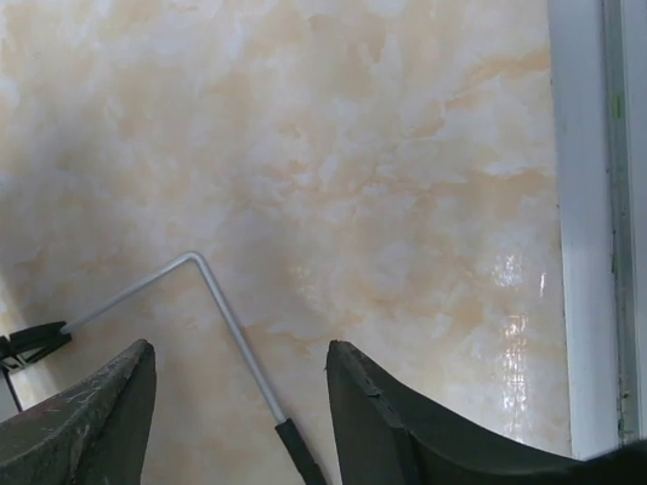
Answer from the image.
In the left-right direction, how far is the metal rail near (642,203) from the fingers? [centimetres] It comes to 17.7 cm right.
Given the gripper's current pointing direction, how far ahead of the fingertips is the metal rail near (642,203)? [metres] About 0.095 m along the axis.
